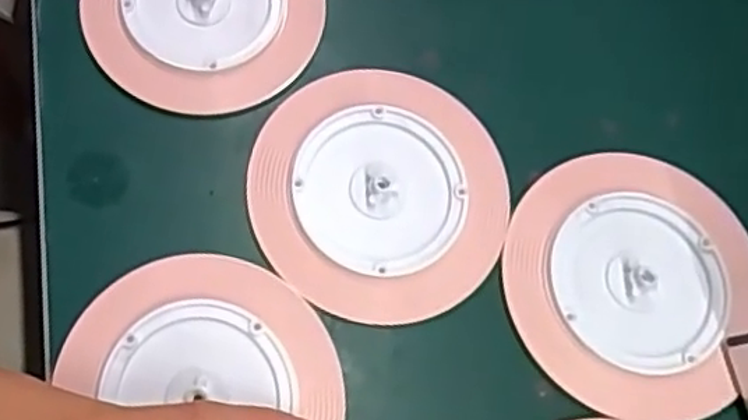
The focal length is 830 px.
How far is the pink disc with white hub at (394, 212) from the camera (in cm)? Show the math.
Edges: (245, 196), (509, 196)
Real size ≈ 10.4 cm
Size in pixels = 509 - 245 = 264 px
Distance = focal length * real size / size in pixels = 830 * 10.4 / 264 = 32.7 cm
